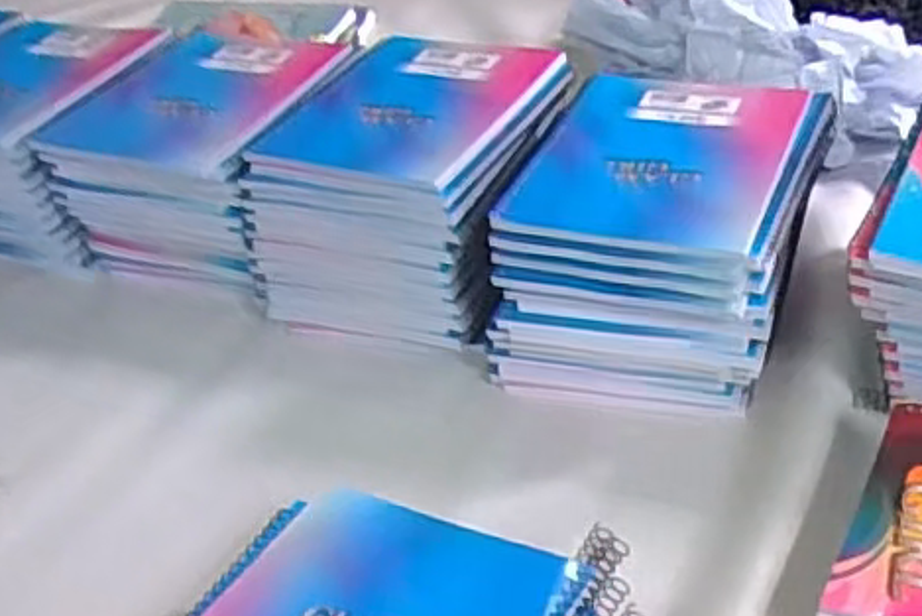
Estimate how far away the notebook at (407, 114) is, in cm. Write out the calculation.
Opposite edges: (245, 157), (569, 67)
Real size: about 23.0 cm
Size in pixels = sqrt((569 - 245)^2 + (157 - 67)^2) = 336 px
Focal length: about 1110 px
Depth = focal length * real size / size in pixels = 1110 * 23.0 / 336 = 76.0 cm
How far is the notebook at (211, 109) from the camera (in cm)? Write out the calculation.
Opposite edges: (32, 145), (352, 51)
Real size: about 23.8 cm
Size in pixels = sqrt((352 - 32)^2 + (145 - 51)^2) = 334 px
Depth = focal length * real size / size in pixels = 1110 * 23.8 / 334 = 79.1 cm
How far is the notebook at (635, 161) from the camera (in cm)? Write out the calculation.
Opposite edges: (491, 225), (819, 95)
Real size: about 21.2 cm
Size in pixels = sqrt((819 - 491)^2 + (225 - 95)^2) = 353 px
Depth = focal length * real size / size in pixels = 1110 * 21.2 / 353 = 66.7 cm
